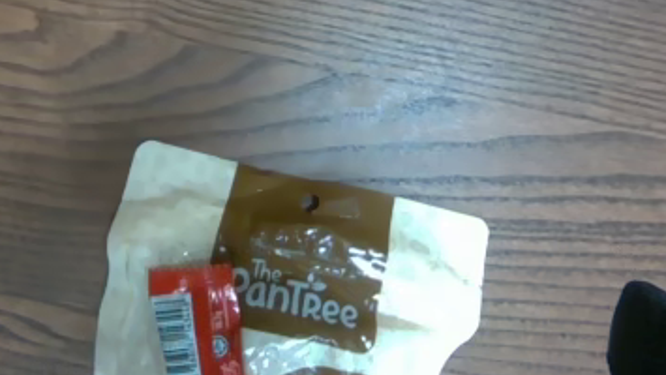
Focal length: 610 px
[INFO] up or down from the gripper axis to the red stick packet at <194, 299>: Down
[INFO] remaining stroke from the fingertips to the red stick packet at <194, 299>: 0.10 meters
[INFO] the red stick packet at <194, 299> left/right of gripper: Left
